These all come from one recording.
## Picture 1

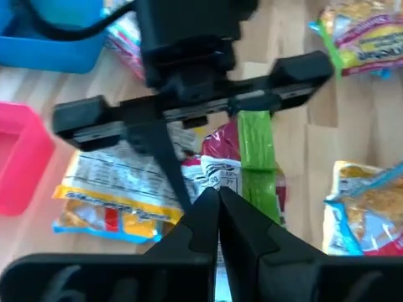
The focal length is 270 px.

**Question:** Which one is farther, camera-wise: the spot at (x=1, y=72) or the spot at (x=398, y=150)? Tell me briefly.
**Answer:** Probably the spot at (x=1, y=72).

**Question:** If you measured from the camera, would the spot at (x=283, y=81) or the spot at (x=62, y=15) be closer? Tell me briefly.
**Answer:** The spot at (x=283, y=81).

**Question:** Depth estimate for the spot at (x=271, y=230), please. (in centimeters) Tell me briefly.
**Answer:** About 7.0 centimeters.

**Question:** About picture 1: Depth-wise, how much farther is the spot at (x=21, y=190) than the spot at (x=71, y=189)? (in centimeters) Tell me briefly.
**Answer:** My estimate is 4.6 centimeters.

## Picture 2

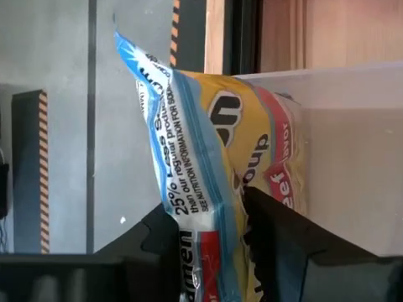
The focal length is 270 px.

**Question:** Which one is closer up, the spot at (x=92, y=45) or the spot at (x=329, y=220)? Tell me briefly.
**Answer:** The spot at (x=329, y=220), by the look of it.

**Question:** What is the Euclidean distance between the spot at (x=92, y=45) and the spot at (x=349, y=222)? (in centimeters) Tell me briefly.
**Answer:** 171.5 centimeters

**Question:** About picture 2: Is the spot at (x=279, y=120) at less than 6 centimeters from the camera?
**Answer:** no

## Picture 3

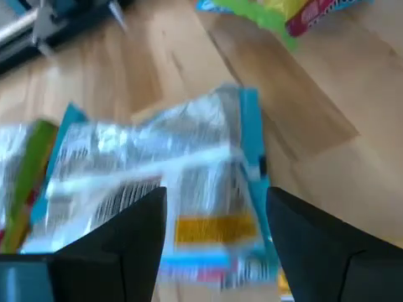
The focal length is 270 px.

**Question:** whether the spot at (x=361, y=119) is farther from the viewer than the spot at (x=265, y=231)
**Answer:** yes

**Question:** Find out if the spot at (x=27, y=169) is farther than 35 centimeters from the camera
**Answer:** no

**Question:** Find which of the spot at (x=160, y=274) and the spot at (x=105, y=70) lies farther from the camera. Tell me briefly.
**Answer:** The spot at (x=105, y=70), I'd say.

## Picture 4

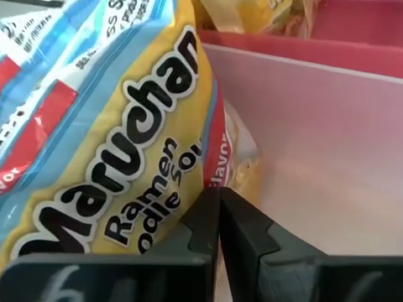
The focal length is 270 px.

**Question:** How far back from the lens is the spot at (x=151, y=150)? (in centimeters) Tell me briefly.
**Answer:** Depth: 8.4 centimeters.

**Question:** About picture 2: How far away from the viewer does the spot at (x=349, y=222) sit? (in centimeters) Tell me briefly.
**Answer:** Its depth is about 16.1 centimeters.

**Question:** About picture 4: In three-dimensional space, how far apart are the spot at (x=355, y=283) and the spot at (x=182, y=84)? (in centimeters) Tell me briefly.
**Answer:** My estimate is 6.8 centimeters.

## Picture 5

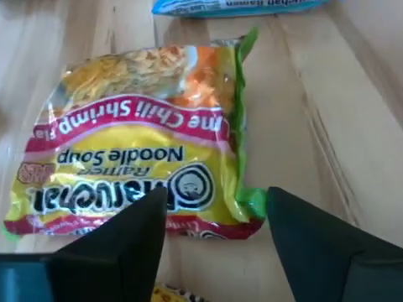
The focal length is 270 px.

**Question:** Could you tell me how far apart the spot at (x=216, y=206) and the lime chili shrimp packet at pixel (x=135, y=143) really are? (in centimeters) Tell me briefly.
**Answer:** I'd say 5.0 centimeters.

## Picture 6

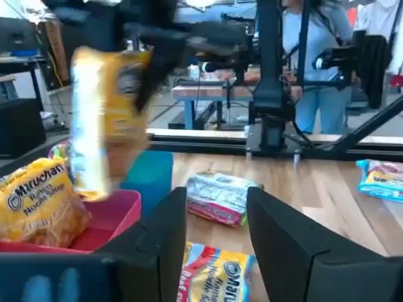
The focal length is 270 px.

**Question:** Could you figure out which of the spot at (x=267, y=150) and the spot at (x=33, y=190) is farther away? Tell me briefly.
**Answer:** The spot at (x=267, y=150) lies farther out.

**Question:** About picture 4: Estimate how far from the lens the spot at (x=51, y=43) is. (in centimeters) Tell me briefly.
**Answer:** Estimated at 10.0 centimeters.

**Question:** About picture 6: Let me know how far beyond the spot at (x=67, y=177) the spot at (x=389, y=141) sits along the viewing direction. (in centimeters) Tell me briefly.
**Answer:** The spot at (x=389, y=141) is 28.5 centimeters farther back.

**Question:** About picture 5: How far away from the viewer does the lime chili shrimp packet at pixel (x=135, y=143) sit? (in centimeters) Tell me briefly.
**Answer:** 13.0 centimeters.

